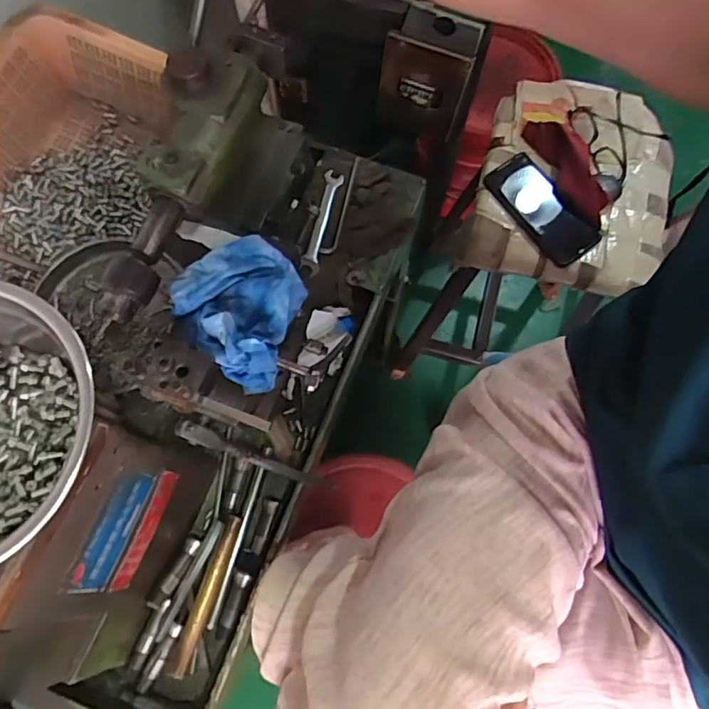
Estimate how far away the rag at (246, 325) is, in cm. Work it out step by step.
Edge pixels: (172, 281), (275, 383)
Real size across the line of sight ≈ 11.7 cm
Apparent size = √((275 − 172)² + (383 − 281)²) = 145 px
Focal length ≈ 540 px
Depth = focal length × real size / apparent size = 540 × 11.7 / 145 = 43.6 cm
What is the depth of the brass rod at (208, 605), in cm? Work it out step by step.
Edge pixels: (237, 516), (176, 678)
Real size across the line of sight ≈ 18.1 cm
Apparent size = √((237 − 176)² + (678 − 516)²) = 173 px
Depth = focal length × real size / apparent size = 540 × 18.1 / 173 = 56.5 cm
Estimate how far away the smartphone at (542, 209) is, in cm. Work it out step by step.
Edge pixels: (496, 169), (586, 254)
Real size across the line of sight ≈ 16.3 cm
Apparent size = √((586 − 496)² + (254 − 169)²) = 124 px
Depth = focal length × real size / apparent size = 540 × 16.3 / 124 = 71.0 cm
